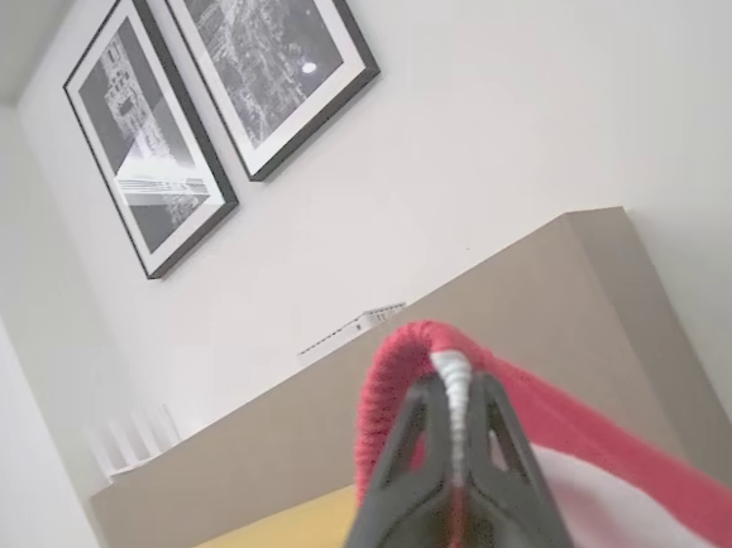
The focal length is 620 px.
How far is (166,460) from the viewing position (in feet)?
4.75

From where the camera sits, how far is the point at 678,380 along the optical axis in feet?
2.64

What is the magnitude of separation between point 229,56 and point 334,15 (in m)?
0.30

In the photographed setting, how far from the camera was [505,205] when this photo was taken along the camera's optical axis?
1.12 m

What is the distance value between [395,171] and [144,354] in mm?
1035

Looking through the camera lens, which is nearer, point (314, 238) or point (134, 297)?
point (314, 238)

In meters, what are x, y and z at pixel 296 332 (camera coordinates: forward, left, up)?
(1.491, 0.160, -0.140)

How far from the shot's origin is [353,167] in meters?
1.33

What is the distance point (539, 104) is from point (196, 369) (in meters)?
1.16

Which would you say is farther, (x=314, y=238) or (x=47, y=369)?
(x=47, y=369)

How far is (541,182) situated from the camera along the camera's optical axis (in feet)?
3.53

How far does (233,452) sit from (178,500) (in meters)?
0.27

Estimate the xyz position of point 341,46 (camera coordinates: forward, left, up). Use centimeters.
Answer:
(125.9, 4.1, 43.6)

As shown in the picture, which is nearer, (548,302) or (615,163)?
(548,302)

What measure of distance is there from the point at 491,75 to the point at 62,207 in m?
1.47

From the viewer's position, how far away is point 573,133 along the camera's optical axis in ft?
3.40

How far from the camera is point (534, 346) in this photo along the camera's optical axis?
826 millimetres

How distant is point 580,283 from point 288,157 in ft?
2.72

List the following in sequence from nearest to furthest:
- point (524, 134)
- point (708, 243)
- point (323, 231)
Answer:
1. point (708, 243)
2. point (524, 134)
3. point (323, 231)

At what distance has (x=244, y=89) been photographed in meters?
1.44

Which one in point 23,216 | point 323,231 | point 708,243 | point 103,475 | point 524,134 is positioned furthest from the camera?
point 23,216

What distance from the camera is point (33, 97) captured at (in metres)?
2.06

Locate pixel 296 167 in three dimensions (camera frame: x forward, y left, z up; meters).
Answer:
(1.428, 0.147, 0.231)
